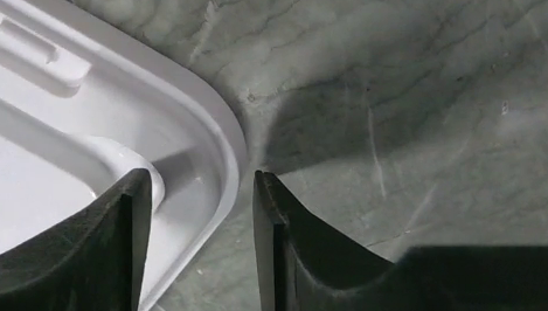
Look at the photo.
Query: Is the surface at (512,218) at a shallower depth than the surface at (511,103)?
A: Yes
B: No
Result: B: No
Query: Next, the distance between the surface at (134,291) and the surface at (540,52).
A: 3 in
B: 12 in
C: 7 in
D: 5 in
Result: D: 5 in
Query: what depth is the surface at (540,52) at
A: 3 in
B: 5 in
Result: B: 5 in
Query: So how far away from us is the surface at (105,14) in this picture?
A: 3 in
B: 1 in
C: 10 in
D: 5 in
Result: D: 5 in
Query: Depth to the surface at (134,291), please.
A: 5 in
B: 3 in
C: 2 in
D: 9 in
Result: A: 5 in
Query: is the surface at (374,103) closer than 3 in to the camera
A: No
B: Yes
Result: A: No
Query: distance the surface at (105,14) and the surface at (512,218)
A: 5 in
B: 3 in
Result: A: 5 in
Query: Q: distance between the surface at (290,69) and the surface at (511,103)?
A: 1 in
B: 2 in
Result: B: 2 in
